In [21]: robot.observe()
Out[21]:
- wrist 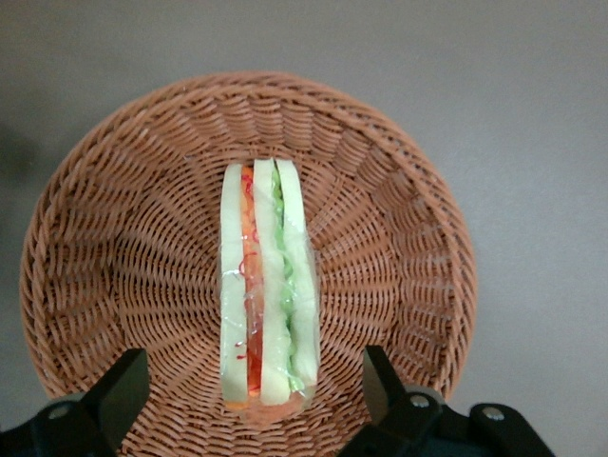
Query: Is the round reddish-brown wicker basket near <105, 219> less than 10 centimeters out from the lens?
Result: no
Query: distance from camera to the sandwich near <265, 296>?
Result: approx. 19.1 centimeters
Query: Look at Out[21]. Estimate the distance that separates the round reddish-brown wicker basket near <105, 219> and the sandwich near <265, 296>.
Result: approx. 14.3 centimeters
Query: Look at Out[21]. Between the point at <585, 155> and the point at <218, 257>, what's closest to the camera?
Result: the point at <218, 257>
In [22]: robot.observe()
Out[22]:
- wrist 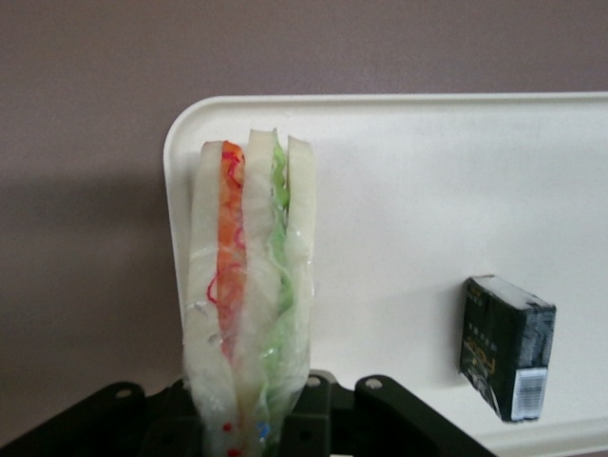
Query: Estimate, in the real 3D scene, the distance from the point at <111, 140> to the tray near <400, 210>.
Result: approx. 17.5 centimeters
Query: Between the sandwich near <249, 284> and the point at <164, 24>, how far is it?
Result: approx. 16.8 centimeters
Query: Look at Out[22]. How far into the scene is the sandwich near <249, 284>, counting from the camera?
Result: approx. 10.7 centimeters
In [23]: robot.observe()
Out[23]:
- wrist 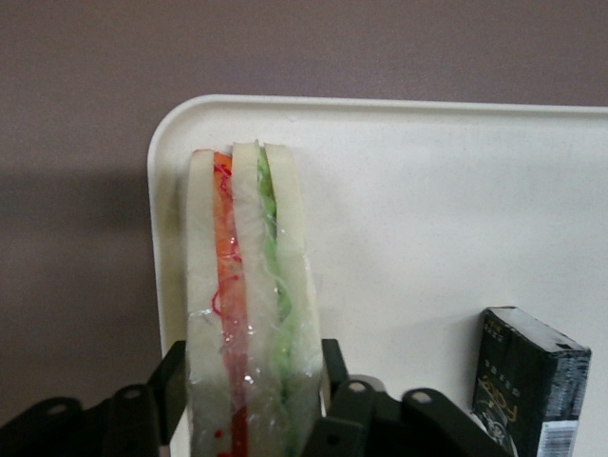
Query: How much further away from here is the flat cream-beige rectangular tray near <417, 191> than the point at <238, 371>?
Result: approx. 8.0 centimeters
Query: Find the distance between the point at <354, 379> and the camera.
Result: approx. 11.9 centimeters
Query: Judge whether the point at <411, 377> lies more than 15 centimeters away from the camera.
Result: yes
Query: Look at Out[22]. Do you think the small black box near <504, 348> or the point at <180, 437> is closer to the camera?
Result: the point at <180, 437>
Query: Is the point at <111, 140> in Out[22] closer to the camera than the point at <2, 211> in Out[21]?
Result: yes
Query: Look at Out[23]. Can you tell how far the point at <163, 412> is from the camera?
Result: approx. 11.6 centimeters
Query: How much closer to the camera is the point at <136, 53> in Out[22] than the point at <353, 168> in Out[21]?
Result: 6.0 centimeters
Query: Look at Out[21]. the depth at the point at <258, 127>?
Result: approx. 24.8 centimeters
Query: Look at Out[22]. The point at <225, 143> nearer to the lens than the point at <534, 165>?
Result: yes
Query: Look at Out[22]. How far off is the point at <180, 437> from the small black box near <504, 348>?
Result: approx. 18.6 centimeters
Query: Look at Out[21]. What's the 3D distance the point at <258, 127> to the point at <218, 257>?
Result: approx. 9.2 centimeters
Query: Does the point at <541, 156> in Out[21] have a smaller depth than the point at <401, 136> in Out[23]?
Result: no
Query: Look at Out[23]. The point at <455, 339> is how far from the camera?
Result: approx. 22.3 centimeters
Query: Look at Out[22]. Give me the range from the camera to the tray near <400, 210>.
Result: approx. 23.2 centimeters
